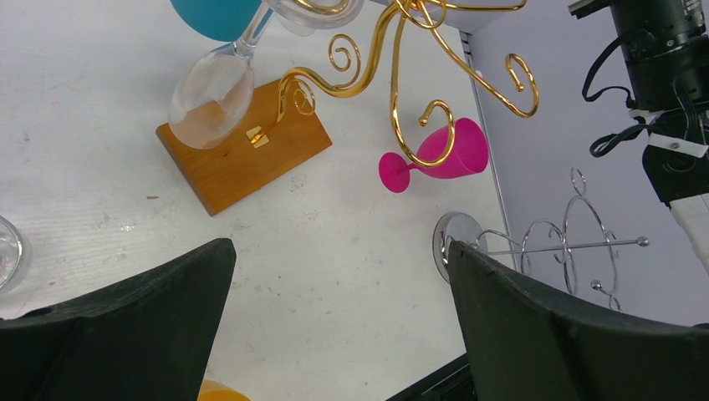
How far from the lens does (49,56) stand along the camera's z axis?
37.8 centimetres

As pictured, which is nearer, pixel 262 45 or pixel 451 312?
pixel 262 45

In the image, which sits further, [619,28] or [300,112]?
[300,112]

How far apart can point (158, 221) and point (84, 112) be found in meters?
0.140

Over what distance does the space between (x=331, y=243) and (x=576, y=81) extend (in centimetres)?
63.7

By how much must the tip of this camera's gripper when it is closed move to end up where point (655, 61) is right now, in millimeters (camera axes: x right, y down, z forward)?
(265, -140, 158)

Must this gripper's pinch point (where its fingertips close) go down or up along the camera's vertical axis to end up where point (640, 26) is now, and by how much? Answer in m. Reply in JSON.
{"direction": "up", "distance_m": 0.169}

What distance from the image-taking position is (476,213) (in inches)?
30.74

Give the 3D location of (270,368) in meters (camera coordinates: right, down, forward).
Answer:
(-0.105, 0.209, 0.459)

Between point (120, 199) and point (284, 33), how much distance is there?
34.6 cm

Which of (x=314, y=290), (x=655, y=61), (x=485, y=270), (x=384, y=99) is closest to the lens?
(x=485, y=270)

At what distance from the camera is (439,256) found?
674 millimetres

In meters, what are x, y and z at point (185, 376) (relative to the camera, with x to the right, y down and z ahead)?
(-0.050, 0.051, 0.107)

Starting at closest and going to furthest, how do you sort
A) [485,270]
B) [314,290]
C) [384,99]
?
1. [485,270]
2. [314,290]
3. [384,99]

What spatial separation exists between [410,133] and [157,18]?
447 mm

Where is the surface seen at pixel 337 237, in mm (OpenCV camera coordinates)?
(-23, 50, 556)

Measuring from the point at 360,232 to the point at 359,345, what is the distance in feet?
0.564

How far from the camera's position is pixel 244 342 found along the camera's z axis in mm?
446

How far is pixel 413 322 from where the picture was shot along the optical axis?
0.617 meters

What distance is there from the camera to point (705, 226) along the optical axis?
326mm

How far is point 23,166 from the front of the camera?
13.83 inches

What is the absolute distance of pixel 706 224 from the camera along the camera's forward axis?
1.064ft

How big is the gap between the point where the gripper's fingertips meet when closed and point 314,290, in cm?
38.5

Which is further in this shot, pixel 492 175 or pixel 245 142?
pixel 492 175

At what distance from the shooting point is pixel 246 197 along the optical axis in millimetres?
481

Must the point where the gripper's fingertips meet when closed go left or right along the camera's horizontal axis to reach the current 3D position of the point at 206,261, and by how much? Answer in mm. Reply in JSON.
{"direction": "left", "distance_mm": 44}

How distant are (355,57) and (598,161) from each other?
21.39 inches
